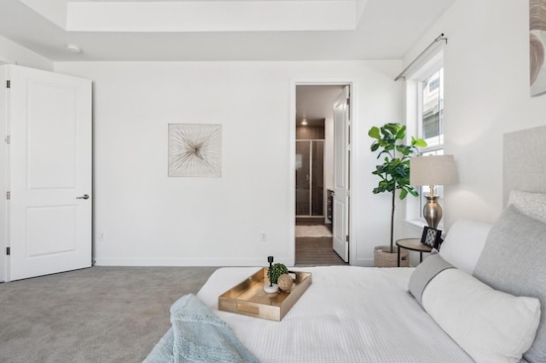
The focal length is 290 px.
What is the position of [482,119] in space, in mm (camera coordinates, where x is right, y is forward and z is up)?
(1489, 1946, 444)

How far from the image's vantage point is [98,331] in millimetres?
2159

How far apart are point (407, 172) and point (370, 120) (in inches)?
36.6

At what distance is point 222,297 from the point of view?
132 cm

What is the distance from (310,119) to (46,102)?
16.7 feet

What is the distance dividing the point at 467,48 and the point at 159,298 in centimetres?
333

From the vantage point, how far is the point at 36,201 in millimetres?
3352

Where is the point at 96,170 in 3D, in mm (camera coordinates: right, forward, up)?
(-2245, 3778, 144)

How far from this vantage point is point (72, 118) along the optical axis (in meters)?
3.53

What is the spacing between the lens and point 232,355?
2.92ft

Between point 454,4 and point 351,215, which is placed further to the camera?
point 351,215

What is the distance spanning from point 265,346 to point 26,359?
5.90ft

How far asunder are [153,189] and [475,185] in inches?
136

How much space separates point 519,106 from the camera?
1.60m

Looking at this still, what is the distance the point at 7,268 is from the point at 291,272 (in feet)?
11.0

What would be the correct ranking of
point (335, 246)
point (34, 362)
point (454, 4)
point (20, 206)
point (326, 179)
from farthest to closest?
point (326, 179), point (335, 246), point (20, 206), point (454, 4), point (34, 362)

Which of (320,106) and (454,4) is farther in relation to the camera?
(320,106)

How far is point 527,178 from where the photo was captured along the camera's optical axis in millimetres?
1501

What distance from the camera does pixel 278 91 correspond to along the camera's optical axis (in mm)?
3604

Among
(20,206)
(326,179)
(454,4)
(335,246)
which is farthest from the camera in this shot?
(326,179)

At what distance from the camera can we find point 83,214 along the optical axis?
11.8 ft

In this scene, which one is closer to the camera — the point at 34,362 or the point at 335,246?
the point at 34,362

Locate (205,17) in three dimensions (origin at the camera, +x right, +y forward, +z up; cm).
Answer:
(-67, 285, 164)
